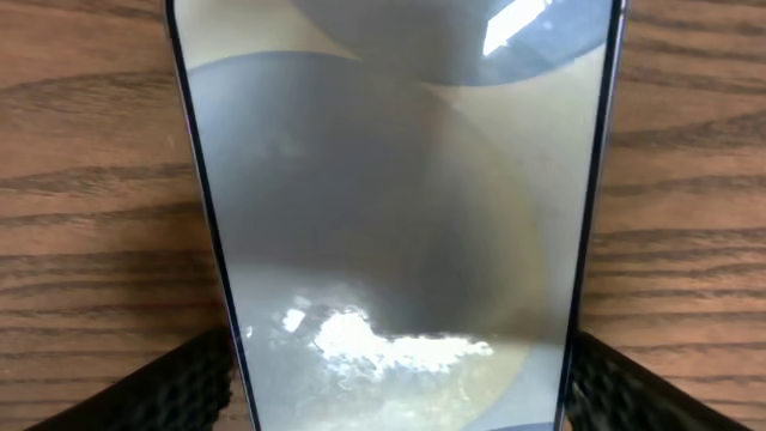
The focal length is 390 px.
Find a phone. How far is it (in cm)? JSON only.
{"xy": [397, 117], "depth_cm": 7.4}
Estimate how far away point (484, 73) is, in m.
0.071
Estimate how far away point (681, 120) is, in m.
0.077
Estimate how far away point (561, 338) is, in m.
0.092
